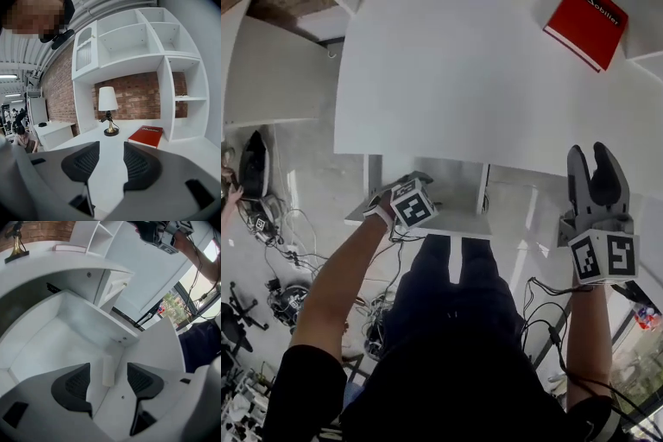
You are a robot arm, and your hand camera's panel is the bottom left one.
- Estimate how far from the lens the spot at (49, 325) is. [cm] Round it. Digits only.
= 17
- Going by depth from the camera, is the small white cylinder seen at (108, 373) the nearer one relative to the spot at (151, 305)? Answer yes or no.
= yes
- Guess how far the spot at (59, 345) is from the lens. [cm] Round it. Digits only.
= 17
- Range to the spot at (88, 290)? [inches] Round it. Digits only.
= 7
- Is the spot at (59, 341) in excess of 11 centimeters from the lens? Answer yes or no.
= yes
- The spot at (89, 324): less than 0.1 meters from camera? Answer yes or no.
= no
